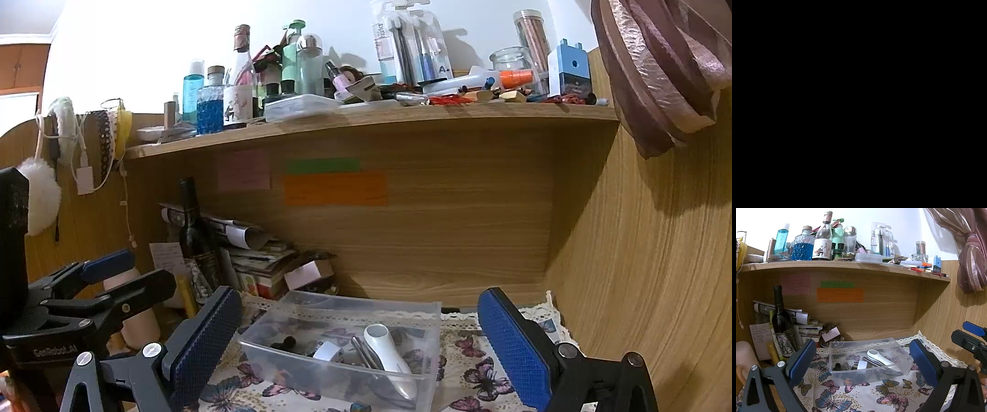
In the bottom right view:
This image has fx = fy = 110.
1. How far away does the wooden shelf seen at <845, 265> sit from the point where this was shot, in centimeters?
24.9 cm from the camera.
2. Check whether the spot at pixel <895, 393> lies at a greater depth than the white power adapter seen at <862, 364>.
no
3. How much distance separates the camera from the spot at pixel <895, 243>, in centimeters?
49.4 cm or so.
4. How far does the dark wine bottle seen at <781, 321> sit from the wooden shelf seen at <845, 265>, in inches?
9.4 in
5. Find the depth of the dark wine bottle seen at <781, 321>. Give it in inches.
Estimated at 10.5 in.
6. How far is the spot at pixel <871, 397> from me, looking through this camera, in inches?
9.8 in, roughly.
